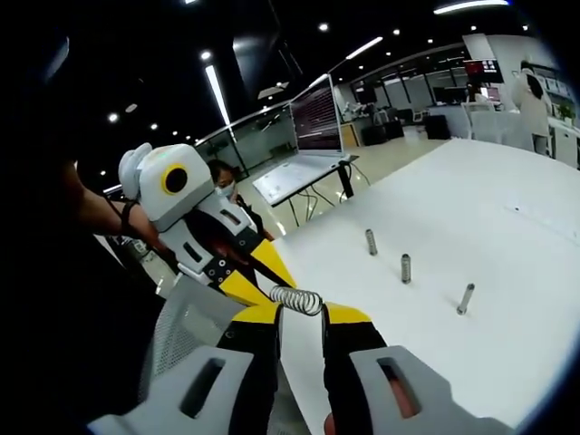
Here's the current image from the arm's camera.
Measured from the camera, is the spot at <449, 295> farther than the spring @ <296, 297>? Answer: yes
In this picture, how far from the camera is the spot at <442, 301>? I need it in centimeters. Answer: 20.5 centimeters
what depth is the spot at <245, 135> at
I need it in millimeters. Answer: 5309 millimeters
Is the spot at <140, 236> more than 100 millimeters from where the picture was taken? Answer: yes
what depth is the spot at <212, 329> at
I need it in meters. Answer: 0.238 meters
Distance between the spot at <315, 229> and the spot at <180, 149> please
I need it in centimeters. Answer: 44.2 centimeters
